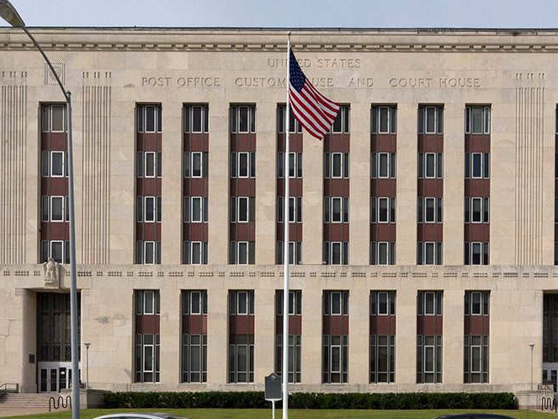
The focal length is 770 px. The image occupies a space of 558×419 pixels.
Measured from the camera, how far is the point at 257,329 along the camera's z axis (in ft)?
182

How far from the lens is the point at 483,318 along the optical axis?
181ft

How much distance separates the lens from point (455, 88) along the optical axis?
5626cm

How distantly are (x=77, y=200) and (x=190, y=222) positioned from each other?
8215 mm

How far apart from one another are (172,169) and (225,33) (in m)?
10.6

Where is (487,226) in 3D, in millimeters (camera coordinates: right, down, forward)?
(15220, 1226, 55842)

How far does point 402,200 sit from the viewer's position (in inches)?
2201

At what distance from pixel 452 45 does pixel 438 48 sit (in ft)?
3.29

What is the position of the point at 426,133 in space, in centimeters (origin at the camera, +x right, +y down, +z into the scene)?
(1086, -558, 5669)

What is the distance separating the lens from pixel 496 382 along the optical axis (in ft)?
177

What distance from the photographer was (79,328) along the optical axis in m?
57.2

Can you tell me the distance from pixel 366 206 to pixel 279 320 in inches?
412

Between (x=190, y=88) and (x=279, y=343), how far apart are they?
19.7 metres

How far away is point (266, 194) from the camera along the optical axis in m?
56.3

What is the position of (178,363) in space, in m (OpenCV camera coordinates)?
(-7.09, 10.92, 55.14)

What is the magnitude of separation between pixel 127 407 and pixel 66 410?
14.2 ft

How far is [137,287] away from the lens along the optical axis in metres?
55.8

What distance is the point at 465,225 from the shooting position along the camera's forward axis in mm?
56006
